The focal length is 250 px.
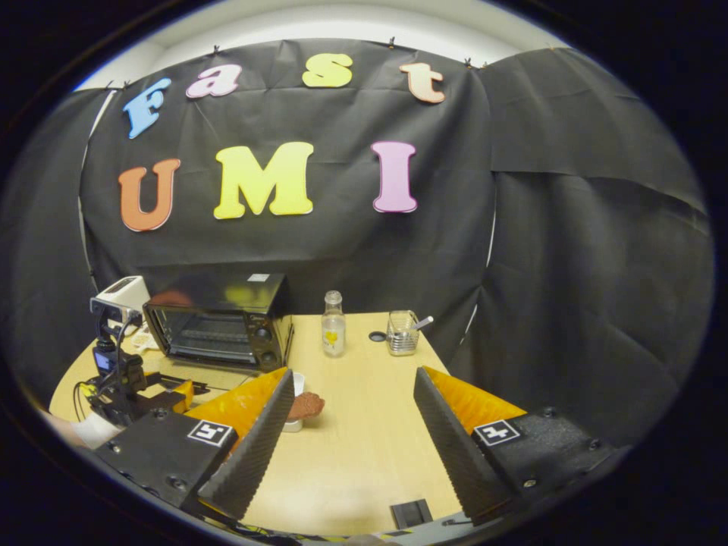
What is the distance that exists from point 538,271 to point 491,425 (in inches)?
32.40

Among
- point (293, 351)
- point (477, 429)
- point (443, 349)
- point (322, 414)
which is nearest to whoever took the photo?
point (477, 429)

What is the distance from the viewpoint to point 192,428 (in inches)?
2.17

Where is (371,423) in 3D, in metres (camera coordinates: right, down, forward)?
(0.019, 0.327, 0.384)

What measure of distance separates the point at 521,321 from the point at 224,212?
1157 millimetres

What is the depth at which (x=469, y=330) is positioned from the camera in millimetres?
1045

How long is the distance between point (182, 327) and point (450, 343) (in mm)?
1074

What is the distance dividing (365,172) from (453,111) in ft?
1.735

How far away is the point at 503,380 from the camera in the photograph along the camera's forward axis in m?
0.770

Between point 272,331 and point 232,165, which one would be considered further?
point 232,165

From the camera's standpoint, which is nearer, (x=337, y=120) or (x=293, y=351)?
(x=293, y=351)

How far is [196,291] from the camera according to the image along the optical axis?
0.508 meters

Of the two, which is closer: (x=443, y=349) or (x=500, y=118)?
(x=500, y=118)

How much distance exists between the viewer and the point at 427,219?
0.881m

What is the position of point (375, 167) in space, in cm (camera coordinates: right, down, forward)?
(4.6, -42.8, 79.4)

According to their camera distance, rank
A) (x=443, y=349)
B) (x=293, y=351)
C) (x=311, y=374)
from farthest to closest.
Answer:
1. (x=443, y=349)
2. (x=293, y=351)
3. (x=311, y=374)

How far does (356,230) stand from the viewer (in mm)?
842

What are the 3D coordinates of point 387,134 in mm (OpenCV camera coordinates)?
(97, -585, 768)

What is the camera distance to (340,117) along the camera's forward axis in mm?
722

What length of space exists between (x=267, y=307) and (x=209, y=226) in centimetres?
51.6

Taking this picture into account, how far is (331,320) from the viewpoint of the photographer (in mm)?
560

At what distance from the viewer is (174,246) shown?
0.701 meters

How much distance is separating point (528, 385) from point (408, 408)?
56.9 centimetres
